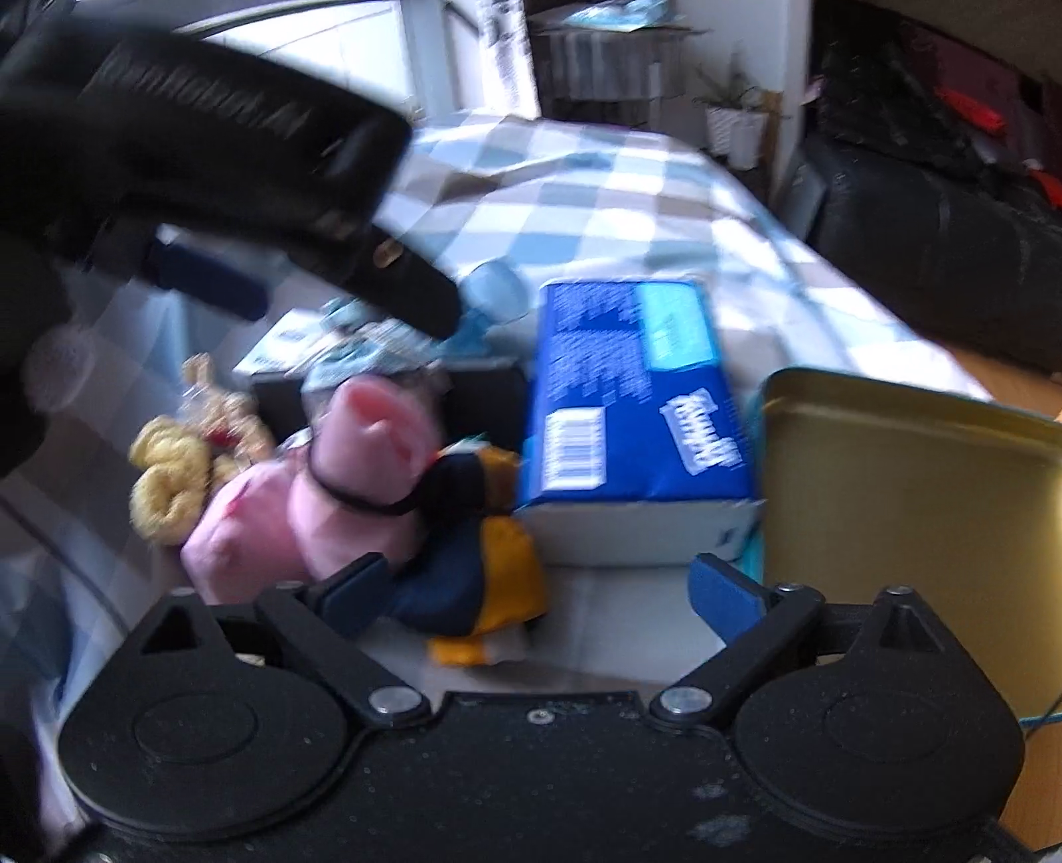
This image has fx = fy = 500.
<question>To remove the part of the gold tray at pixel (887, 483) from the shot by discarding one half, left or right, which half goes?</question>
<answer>right</answer>
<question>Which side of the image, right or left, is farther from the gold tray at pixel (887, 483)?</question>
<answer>left</answer>
